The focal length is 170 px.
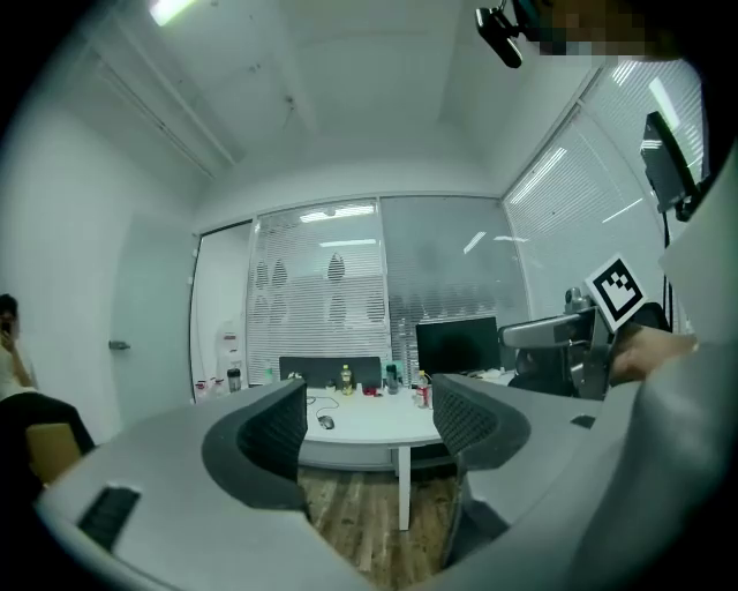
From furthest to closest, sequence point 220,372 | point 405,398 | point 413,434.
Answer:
point 220,372 → point 405,398 → point 413,434

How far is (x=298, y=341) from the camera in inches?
51.79

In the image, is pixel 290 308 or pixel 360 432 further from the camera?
pixel 290 308

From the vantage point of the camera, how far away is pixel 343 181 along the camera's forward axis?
1.507 metres

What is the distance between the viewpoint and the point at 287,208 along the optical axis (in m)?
1.486

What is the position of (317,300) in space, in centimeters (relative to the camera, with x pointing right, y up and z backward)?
(-42.3, -4.7, -137.5)

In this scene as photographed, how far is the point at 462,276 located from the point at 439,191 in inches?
32.78

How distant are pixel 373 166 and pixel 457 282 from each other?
137.6cm

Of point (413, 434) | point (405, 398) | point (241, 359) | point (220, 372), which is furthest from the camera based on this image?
point (220, 372)

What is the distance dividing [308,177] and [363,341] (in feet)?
5.570

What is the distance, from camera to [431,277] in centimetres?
132.1

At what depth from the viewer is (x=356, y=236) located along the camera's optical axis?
4.715 feet

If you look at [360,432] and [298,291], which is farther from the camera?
[298,291]

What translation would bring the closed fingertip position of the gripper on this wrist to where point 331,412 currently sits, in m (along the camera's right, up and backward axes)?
(-0.217, -0.588, -0.722)

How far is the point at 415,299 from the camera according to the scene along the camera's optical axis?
130.0 centimetres

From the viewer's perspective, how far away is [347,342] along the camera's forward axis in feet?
4.240

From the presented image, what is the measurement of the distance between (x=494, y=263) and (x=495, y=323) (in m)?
0.550

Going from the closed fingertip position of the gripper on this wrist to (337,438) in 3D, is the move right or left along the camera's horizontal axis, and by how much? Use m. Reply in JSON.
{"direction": "left", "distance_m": 0.145}

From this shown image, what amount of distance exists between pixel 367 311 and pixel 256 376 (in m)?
1.108

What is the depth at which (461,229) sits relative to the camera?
1371mm

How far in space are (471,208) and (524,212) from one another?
49.3cm

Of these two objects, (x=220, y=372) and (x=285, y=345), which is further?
(x=220, y=372)

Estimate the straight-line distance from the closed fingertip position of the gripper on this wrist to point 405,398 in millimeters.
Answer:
1069

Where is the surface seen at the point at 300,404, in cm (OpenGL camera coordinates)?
(-3.4, -5.4, -7.4)

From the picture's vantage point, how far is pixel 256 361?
128.3cm

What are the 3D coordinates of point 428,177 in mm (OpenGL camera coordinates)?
(568, 1148, -1462)

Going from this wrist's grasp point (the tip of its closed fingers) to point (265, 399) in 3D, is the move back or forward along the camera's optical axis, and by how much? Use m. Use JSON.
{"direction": "back", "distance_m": 0.053}
